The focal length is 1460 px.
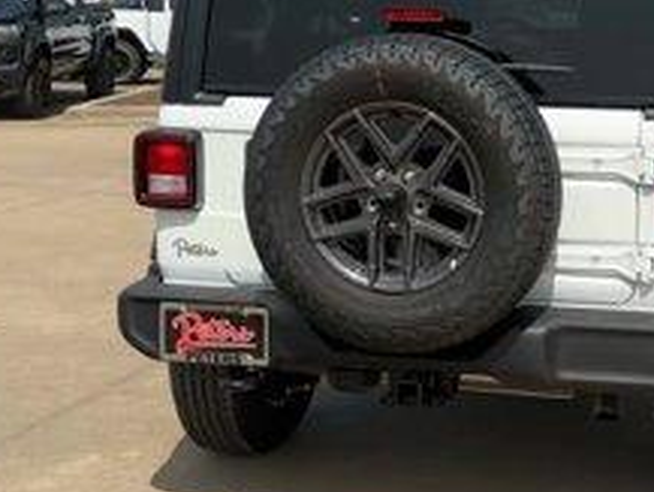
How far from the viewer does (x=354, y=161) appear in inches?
157

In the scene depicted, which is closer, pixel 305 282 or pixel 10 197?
pixel 305 282

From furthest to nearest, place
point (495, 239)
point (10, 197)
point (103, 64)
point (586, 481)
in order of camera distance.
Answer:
point (103, 64) → point (10, 197) → point (586, 481) → point (495, 239)

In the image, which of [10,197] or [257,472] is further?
[10,197]

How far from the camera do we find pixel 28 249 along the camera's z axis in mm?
9383

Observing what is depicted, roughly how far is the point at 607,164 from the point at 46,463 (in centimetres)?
237

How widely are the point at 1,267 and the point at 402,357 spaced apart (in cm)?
508

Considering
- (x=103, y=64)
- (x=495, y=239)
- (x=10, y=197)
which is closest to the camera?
(x=495, y=239)

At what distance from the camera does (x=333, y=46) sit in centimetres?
432

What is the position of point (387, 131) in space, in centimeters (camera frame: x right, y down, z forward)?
(16, -31, 398)

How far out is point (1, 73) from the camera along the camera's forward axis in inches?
688

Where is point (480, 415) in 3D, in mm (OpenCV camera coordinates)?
(602, 662, 5725)

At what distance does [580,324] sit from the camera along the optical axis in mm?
4016

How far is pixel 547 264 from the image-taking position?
4039 mm

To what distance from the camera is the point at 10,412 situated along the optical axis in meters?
5.93

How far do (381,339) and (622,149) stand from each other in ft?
2.79

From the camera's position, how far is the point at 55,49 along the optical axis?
18887 millimetres

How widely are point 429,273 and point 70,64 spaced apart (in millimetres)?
16082

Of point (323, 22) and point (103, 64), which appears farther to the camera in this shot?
point (103, 64)

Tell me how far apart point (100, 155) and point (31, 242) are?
492 cm

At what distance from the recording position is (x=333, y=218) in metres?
4.09

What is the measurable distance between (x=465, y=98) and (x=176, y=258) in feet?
3.91

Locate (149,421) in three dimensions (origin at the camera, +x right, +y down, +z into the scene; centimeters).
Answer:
(-67, 67, 577)
